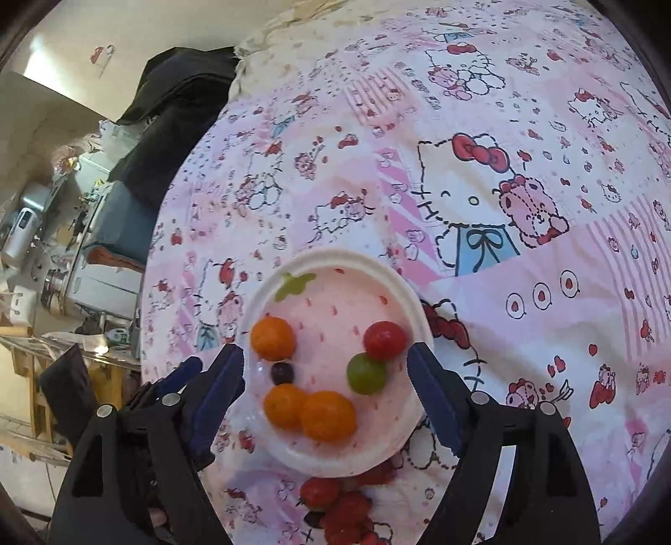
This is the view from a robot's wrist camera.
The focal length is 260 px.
1. Could you figure out which of the white plate at pixel (413,302) and the dark grape at pixel (282,372) is farther away?
the dark grape
2. What's the depth of the red tomato at pixel (384,340) in this frame?
17.3 cm
3. how much further is the surface at (180,195) than the surface at (317,411) from the cam
23.9 cm
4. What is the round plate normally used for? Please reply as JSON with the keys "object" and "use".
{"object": "plate", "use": "holding or serving food"}
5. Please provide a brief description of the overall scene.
A table covered with a decorated cloth holds a round plate of small, colourful fruit-like items, with more of them lying beside it. Dark gripper fingers reach in from the lower edge of the view. A cluttered area with assorted equipment is visible in the background on the left.
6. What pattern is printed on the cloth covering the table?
The cloth is printed with cartoon cats wearing bows, along with teddy bears, hearts and stripes.
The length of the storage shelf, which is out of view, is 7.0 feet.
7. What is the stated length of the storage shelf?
7.0 feet
